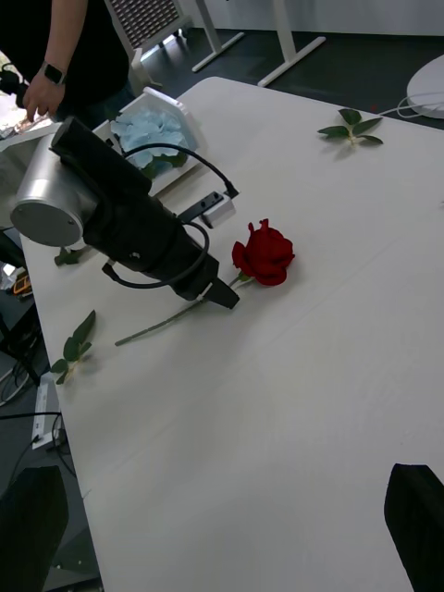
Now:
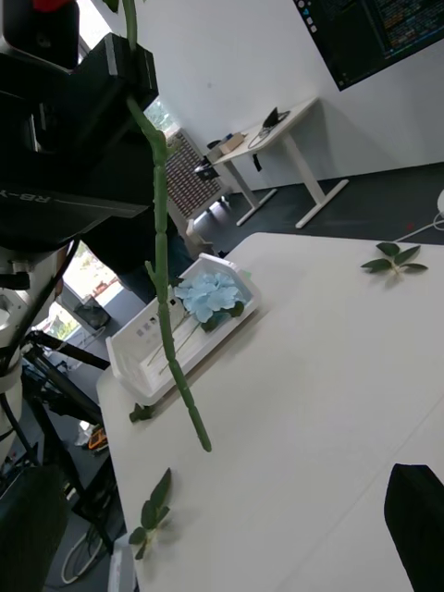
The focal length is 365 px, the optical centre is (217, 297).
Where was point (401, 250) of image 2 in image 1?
[363, 119]
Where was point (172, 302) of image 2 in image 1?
[108, 141]
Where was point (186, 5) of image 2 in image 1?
out of view
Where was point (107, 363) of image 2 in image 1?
hidden
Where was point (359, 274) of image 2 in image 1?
[315, 139]
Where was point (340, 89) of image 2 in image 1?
out of view
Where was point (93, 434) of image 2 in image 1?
[18, 280]
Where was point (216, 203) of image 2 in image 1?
[172, 37]
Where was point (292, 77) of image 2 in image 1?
out of view
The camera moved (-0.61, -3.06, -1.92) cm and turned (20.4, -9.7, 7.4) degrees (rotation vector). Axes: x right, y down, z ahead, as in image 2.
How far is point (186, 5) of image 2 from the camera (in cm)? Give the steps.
In image 1: out of view, so can't triangulate
Depth ≈ 285.2 cm
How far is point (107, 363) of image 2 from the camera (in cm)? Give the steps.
In image 1: hidden, so can't triangulate
Depth ≈ 144.1 cm
